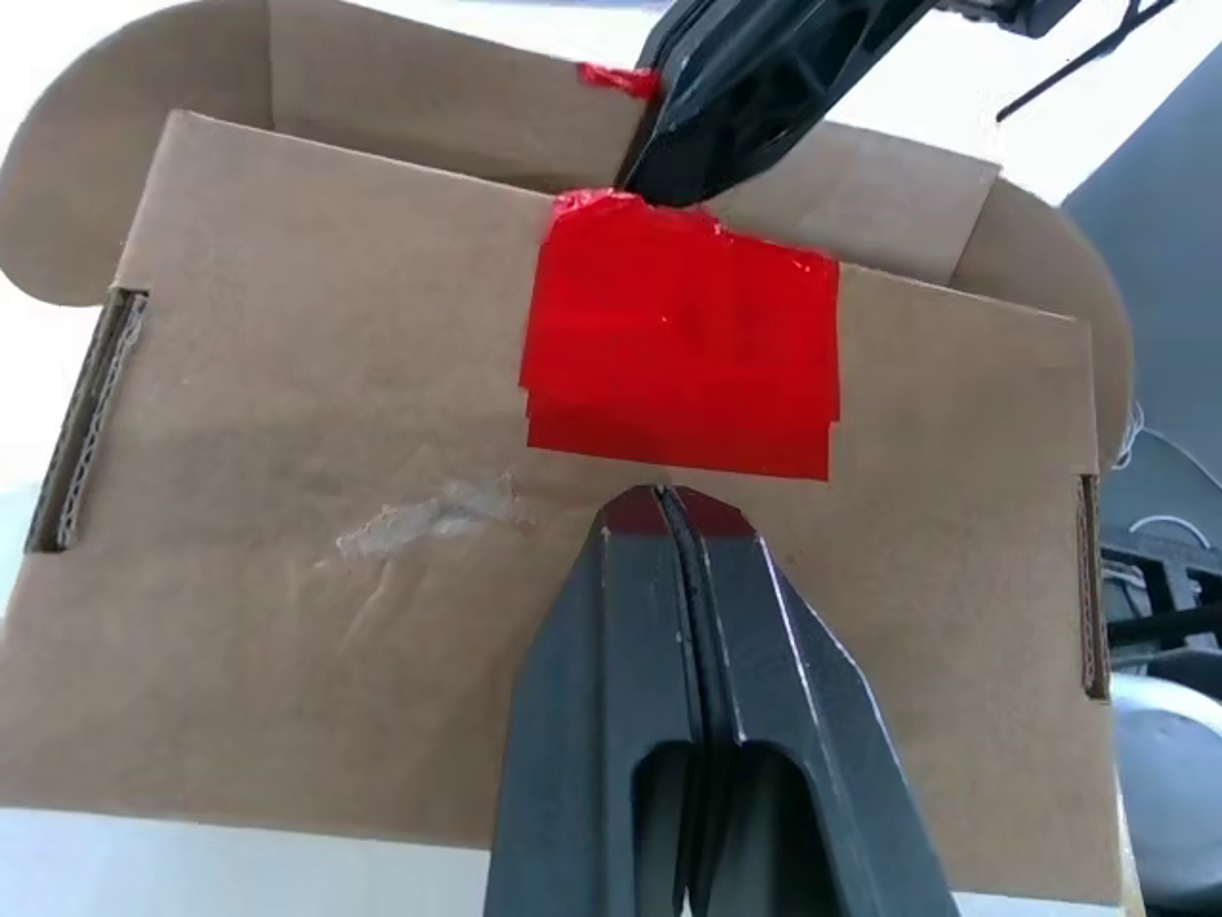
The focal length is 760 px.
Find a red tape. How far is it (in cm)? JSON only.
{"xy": [680, 348], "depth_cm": 11.5}
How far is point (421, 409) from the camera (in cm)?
10.4
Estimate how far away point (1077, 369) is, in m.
0.129
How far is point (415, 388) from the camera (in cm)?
10.4
